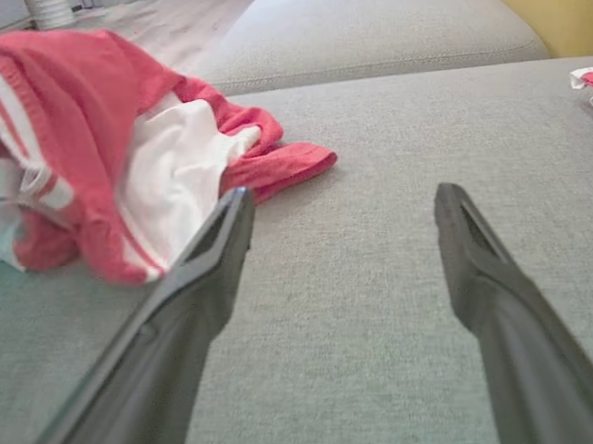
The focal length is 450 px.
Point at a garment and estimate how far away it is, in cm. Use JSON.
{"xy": [93, 140], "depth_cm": 24.8}
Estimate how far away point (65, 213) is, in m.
0.217
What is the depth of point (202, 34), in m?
2.367
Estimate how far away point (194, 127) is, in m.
0.303
